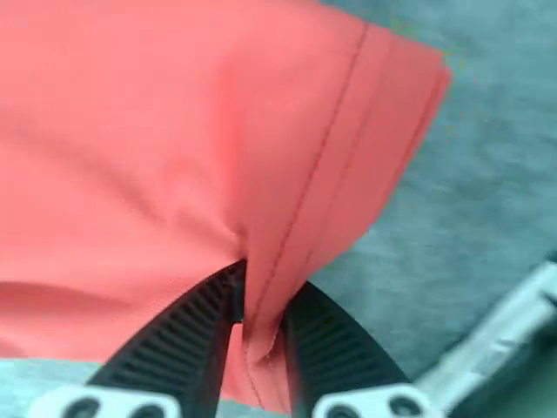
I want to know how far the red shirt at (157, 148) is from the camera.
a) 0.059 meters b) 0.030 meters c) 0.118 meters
c) 0.118 meters
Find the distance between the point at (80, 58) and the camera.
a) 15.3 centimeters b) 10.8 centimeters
b) 10.8 centimeters
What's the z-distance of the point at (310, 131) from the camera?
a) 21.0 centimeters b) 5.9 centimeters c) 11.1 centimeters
c) 11.1 centimeters
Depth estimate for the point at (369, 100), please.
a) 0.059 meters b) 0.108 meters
b) 0.108 meters
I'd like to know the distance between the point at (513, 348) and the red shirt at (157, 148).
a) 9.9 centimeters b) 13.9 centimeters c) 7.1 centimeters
b) 13.9 centimeters
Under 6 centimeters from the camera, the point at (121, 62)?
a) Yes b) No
b) No
